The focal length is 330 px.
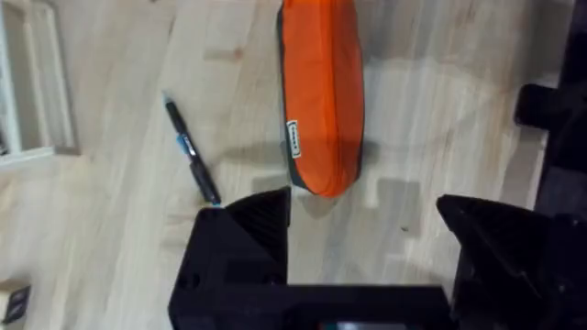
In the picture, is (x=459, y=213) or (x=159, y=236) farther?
(x=159, y=236)

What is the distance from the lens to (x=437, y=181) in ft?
1.227

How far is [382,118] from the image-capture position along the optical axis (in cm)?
37.5

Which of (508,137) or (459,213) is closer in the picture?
(459,213)

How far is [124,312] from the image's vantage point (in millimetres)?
378

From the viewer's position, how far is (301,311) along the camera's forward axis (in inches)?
3.67

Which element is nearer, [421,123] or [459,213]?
[459,213]

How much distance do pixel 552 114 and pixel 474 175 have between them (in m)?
0.098

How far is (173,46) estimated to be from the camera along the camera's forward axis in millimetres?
378

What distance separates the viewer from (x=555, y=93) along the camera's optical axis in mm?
350

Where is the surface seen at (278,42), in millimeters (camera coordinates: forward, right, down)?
(371, -14, -140)

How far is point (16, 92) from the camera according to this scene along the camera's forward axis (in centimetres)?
35.2

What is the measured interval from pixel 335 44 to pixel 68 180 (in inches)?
12.91

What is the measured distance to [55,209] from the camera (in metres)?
0.379

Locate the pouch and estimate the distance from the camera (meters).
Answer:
[320,101], 0.282 meters

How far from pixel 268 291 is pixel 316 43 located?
0.230 meters

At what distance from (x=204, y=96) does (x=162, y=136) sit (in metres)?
0.065

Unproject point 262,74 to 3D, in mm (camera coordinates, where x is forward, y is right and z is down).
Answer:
(376, -31, -106)
